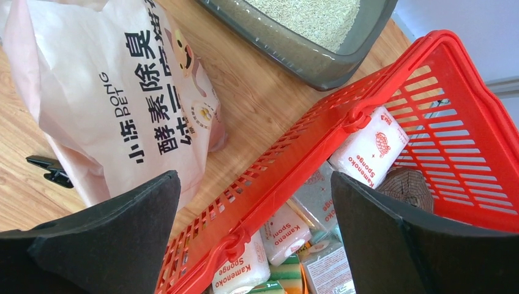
Q1. After mirroring the image top-to-bottom, is the printed paper litter bag at (114, 88) on the right or left side?
A1. Left.

Q2. Which side of the image is free of the red basket at (462, 131), left or right?
A2. Left.

Q3. Does a rightward nudge carry the printed paper litter bag at (114, 88) away from the centre or toward the centre of the image?
A3. Toward the centre.

Q4. Suppose another picture is butted against this photo's left edge. Is the red basket at (462, 131) nearer that shared border than the opposite edge?
A4. No.

